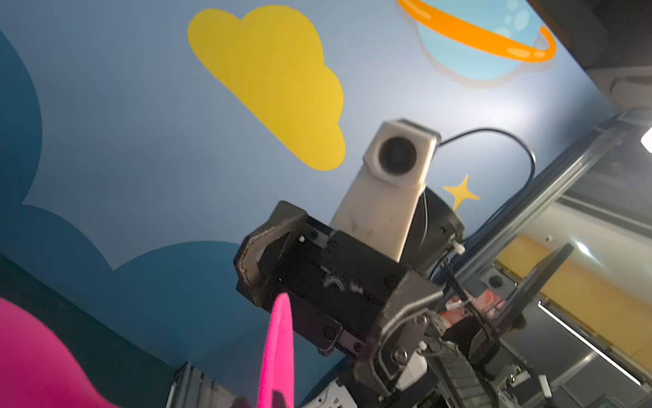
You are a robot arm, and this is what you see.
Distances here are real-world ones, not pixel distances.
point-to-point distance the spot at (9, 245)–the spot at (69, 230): 5 inches
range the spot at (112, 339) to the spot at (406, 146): 27 inches
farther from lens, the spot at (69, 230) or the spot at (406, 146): The spot at (69, 230)
